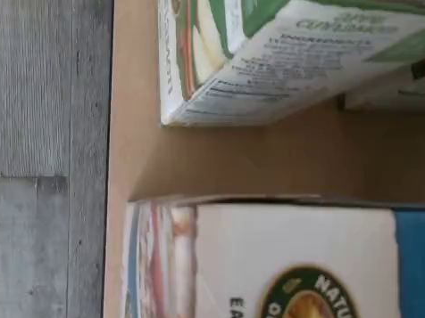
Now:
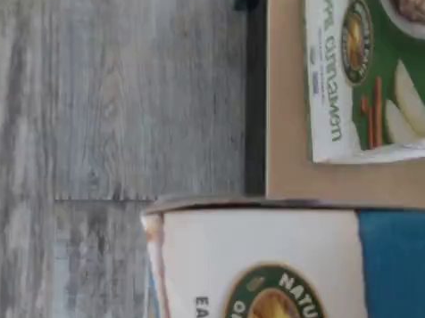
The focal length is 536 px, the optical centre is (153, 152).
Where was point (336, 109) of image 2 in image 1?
[168, 52]
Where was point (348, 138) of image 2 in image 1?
[175, 87]
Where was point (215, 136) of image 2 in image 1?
[77, 101]
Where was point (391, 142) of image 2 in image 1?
[198, 81]
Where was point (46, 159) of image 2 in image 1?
out of view
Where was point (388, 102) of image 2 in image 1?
[194, 30]
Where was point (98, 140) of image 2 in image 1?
out of view
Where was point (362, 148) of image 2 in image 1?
[183, 96]
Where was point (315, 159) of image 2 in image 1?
[162, 120]
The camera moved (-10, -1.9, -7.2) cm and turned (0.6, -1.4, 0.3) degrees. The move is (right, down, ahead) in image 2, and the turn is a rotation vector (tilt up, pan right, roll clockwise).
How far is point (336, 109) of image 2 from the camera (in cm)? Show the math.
Same point in image 1: (168, 52)
Lens distortion: small
With the camera's turn undone = (168, 52) rotated by (-0.6, 1.4, -0.3) degrees = (181, 58)
Parallax in x = 181 - 336 = -155 px
Pixels from centre = 181 - 153 = 28 px
Depth = (focal length × move right - pixels from centre × move ahead) / parallax = (536 × (-10) - 28 × (-7.2)) / (-155) = (-5360 - (-201.6)) / (-155) = -5158.4 / (-155) = 33.3 cm
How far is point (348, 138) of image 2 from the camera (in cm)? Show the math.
Same point in image 1: (175, 87)
Lens distortion: small
With the camera's turn undone = (175, 87) rotated by (-0.6, 1.4, -0.3) degrees = (188, 92)
Parallax in x = 188 - 348 = -160 px
Pixels from centre = 188 - 153 = 35 px
Depth = (focal length × move right - pixels from centre × move ahead) / parallax = (536 × (-10) - 35 × (-7.2)) / (-160) = (-5360 - (-252)) / (-160) = -5108 / (-160) = 31.9 cm
